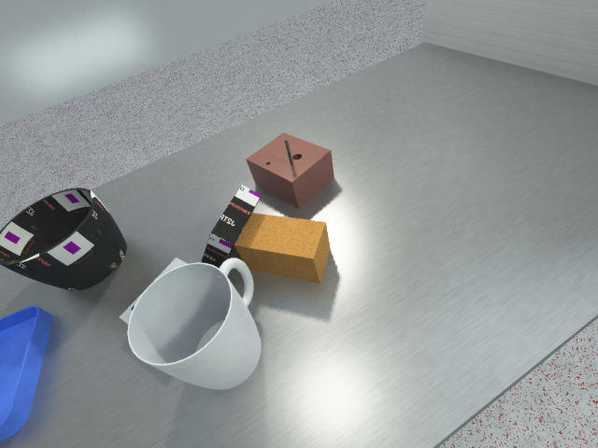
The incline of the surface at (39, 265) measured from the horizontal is 87 deg.
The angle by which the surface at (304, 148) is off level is 0 deg.
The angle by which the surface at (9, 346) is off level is 0 deg.
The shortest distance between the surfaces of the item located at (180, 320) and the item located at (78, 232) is 17.3 cm.
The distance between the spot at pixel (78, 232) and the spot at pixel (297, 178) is 28.1 cm.
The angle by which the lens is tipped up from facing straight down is 43 deg.
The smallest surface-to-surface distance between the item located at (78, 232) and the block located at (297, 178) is 20.9 cm.
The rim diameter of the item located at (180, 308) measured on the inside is 8.4 cm.
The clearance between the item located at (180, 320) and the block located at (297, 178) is 14.3 cm.
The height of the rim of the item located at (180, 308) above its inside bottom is 10.3 cm.
